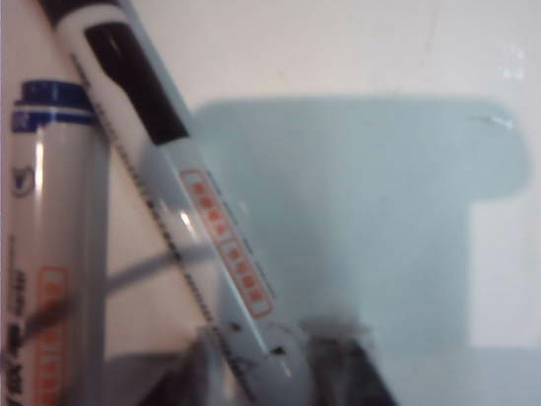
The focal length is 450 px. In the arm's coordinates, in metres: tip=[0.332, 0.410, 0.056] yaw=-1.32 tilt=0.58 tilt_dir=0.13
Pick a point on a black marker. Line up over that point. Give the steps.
Black marker: at (157, 131)
Going straight down, the gripper lands at: (279, 342)
Error right in the image: about -0.026 m
Error up in the image: about 0.045 m
Image right, in the arm's axes = (cos(yaw), sin(yaw)) = (cos(-1.32), sin(-1.32)) = (0.248, -0.969)
Image up, in the arm's axes = (-sin(yaw), cos(yaw)) = (0.969, 0.248)
Move = error right * image right + error up * image up = -0.026 * (0.248, -0.969) + 0.045 * (0.969, 0.248) = (0.037, 0.036) m
Target = tip + move = (0.332, 0.410) + (0.037, 0.036) = (0.369, 0.446) m
Length of the move = sqrt(0.037^2 + 0.036^2) = 0.052 m
Lined up before moving (within 0.02 m)? 0.052 >= 0.02, so no
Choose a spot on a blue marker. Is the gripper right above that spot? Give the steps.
Blue marker: at (50, 228)
Going straight down, the gripper lands at: (279, 342)
Error right in the image: about -0.046 m
Error up in the image: about 0.024 m
Image right, in the arm's axes = (cos(yaw), sin(yaw)) = (cos(-1.32), sin(-1.32)) = (0.248, -0.969)
Image up, in the arm's axes = (-sin(yaw), cos(yaw)) = (0.969, 0.248)
Move = error right * image right + error up * image up = -0.046 * (0.248, -0.969) + 0.024 * (0.969, 0.248) = (0.012, 0.051) m
Target = tip + move = (0.332, 0.410) + (0.012, 0.051) = (0.344, 0.461) m
Length of the move = sqrt(0.012^2 + 0.051^2) = 0.052 m
Lined up (within 0.02 m)? 0.052 >= 0.02, so no
